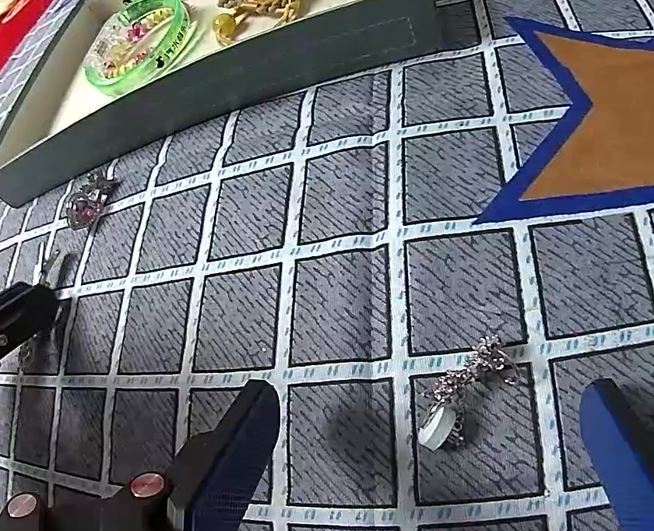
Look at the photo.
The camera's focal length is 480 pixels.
Could you estimate how far the surface at x=642, y=127 is from the camera?
Options: 3 cm | 5 cm | 9 cm | 14 cm
14 cm

Report the point-to-point distance between the surface at x=420, y=280 and the surface at x=447, y=160. Round it.
5 cm

Please give distance of the surface at x=430, y=7 from the surface at x=581, y=339.
Options: 32 cm | 14 cm | 21 cm | 9 cm
14 cm

The surface at x=430, y=7 or the surface at x=519, y=314: which one is nearer the camera?
Options: the surface at x=430, y=7 | the surface at x=519, y=314
the surface at x=519, y=314

What's the depth of the surface at x=420, y=280 in this frame?
Options: 28 cm | 14 cm
14 cm

Does the gap between the lens and the surface at x=447, y=160 exceed 40 cm?
Options: Yes | No
No

Guess how far the surface at x=230, y=420 is from the lens.
Options: 10 cm | 16 cm
10 cm

